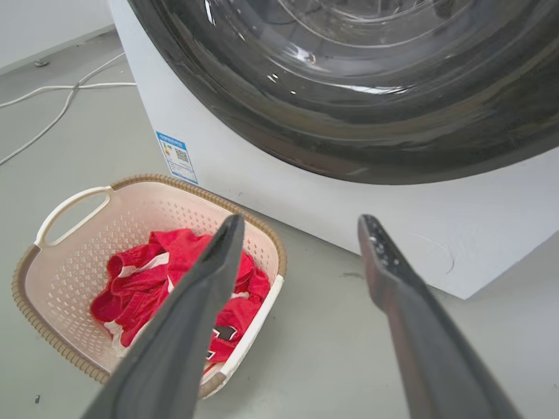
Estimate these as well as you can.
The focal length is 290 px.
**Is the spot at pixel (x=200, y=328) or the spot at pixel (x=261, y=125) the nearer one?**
spot at pixel (x=200, y=328)

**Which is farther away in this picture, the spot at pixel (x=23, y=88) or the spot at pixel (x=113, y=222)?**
spot at pixel (x=23, y=88)

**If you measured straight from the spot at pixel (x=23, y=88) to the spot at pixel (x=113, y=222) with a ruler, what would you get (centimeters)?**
76.8

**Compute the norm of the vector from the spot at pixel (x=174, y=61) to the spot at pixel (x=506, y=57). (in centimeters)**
33.5

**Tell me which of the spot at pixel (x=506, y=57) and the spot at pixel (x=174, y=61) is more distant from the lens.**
spot at pixel (x=174, y=61)

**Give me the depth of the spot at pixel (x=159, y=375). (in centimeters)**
6.3

